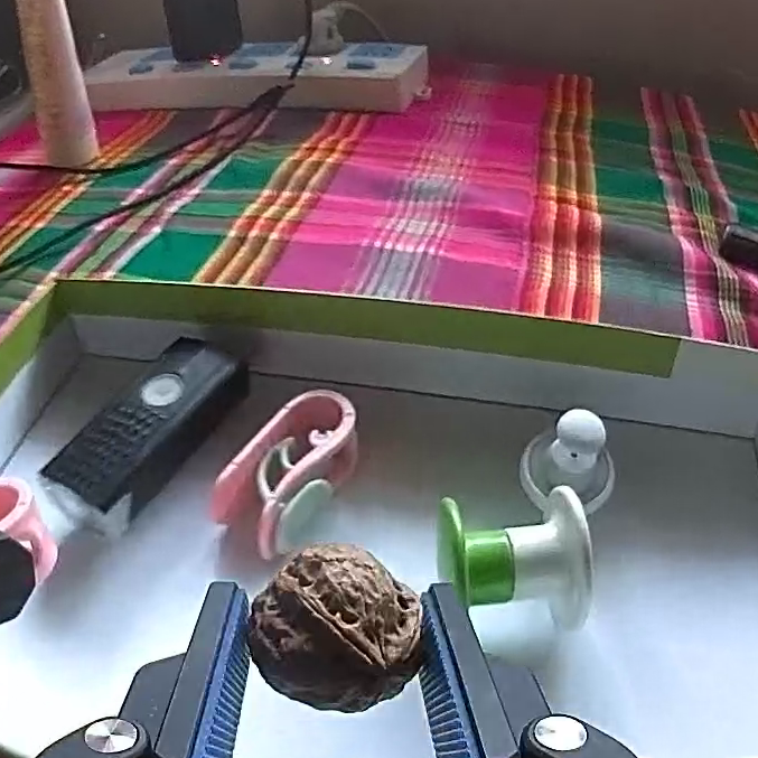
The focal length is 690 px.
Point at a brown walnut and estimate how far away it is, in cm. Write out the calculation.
Location: (337, 627)
Endpoints: (269, 582), (405, 684)
Apparent span = √((405 − 269)² + (684 − 582)²) = 170 px
Real span ≈ 2.7 cm
Depth = focal length × real span / apparent span = 690 × 2.7 / 170 = 11.0 cm
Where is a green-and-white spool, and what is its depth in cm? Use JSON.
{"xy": [516, 560], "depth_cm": 14.1}
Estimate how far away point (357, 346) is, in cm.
20.5
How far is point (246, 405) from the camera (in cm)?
21.5
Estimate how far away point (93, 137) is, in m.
0.371
